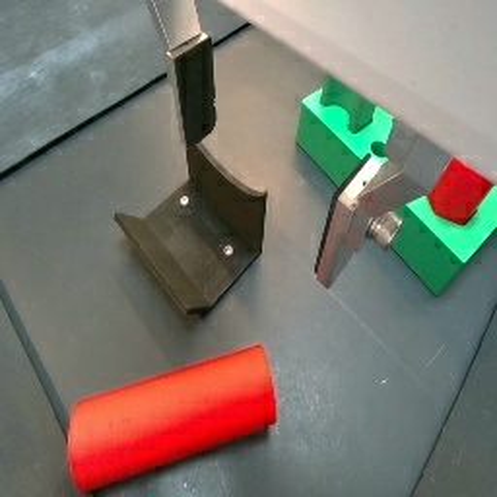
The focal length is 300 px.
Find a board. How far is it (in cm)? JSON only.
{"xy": [331, 146], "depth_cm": 37.4}
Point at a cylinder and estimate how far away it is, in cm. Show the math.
Location: (171, 414)
Opposite edges: (69, 451), (275, 382)
Size in pixels = sqrt((275 - 69)**2 + (451 - 382)**2) = 217 px
Physical size ~ 15.2 cm
Depth = focal length * physical size / size in pixels = 300 * 15.2 / 217 = 21.0 cm
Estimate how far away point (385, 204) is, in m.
0.102
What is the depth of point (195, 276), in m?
0.321
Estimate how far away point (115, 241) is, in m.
0.348
